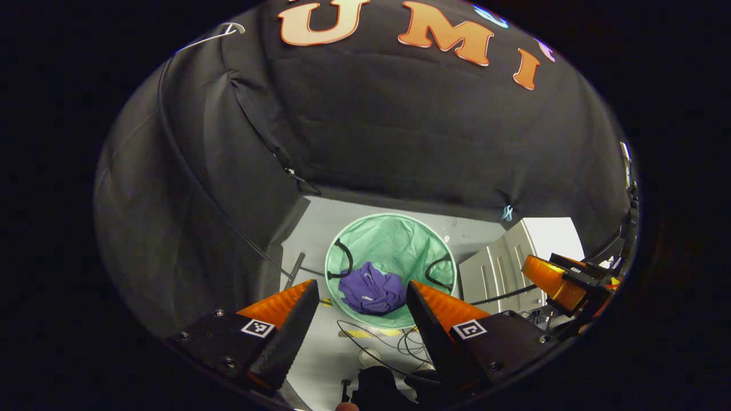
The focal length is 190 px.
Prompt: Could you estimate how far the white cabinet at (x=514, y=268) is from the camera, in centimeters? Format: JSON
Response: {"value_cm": 46.8}

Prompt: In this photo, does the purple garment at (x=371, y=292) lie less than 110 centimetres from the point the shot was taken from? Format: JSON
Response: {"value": true}

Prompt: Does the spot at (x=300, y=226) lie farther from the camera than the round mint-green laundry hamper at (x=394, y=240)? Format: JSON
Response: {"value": true}

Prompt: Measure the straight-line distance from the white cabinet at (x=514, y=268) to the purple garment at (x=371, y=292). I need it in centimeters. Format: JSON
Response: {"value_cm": 53.4}

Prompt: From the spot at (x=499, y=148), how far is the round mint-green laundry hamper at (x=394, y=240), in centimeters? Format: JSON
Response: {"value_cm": 73.1}

